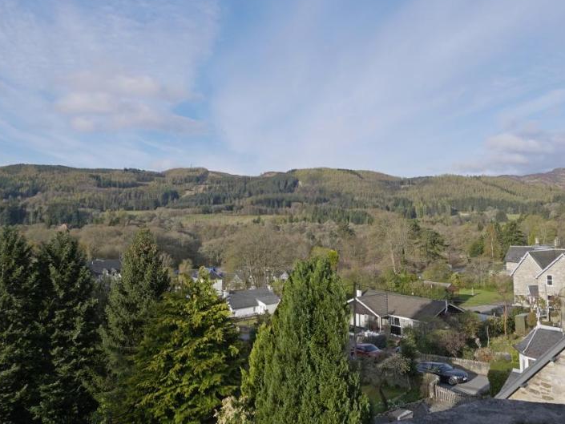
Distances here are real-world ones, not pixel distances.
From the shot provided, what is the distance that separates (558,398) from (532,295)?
41.4 meters

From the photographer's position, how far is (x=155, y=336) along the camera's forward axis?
15570 mm

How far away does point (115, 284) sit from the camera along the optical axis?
66.7 ft

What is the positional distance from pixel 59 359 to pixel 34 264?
4.75m

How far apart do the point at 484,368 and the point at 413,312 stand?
404 inches

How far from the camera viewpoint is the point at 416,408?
2261cm

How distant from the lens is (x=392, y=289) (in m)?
51.7

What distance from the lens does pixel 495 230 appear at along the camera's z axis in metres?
75.1

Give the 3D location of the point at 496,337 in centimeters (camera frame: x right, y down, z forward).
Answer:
(1665, 961, 3447)

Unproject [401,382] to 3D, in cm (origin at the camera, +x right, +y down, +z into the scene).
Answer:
(726, 1008, 2736)

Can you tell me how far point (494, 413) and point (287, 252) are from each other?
67.0 metres

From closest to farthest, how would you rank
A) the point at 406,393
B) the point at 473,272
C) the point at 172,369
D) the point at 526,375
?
1. the point at 526,375
2. the point at 172,369
3. the point at 406,393
4. the point at 473,272

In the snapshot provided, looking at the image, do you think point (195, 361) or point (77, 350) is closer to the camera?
point (195, 361)

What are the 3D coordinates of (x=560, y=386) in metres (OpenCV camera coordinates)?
(4.70, 2.91, 7.51)

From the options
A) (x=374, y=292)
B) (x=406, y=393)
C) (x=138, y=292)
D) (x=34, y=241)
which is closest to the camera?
(x=138, y=292)

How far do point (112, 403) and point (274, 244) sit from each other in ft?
164

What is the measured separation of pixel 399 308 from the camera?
40.9m

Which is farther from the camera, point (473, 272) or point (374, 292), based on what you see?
point (473, 272)

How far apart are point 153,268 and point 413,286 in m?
36.0

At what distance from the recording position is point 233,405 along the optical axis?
1372 cm

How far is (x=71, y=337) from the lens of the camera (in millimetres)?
22682

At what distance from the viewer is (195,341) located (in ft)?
49.4
